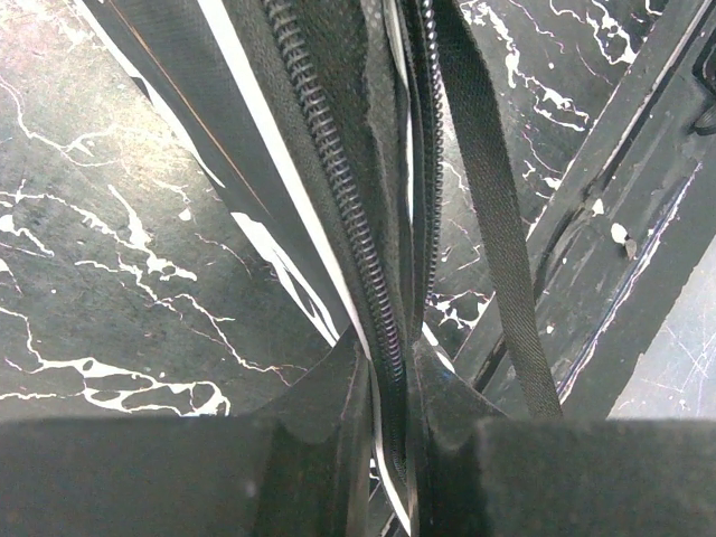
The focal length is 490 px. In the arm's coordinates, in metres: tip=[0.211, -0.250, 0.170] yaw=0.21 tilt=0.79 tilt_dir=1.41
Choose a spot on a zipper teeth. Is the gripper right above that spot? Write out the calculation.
Zipper teeth: at (300, 77)
Where the gripper would land: (304, 265)
Offset right in the picture ≈ -0.036 m
Offset up in the picture ≈ 0.059 m
Picture right, in the arm's axes = (cos(yaw), sin(yaw)) = (cos(0.21), sin(0.21)) = (0.978, 0.208)
Picture up, in the arm's axes = (-sin(yaw), cos(yaw)) = (-0.208, 0.978)
Move = offset right × picture right + offset up × picture up = -0.036 × (0.978, 0.208) + 0.059 × (-0.208, 0.978) = (-0.047, 0.050) m
Target = tip + move = (0.211, -0.250) + (-0.047, 0.050) = (0.164, -0.200) m
Length of the move = √((-0.047)² + 0.050²) = 0.069 m
Lined up (within 0.02 m)? 0.069 ≥ 0.02, so no
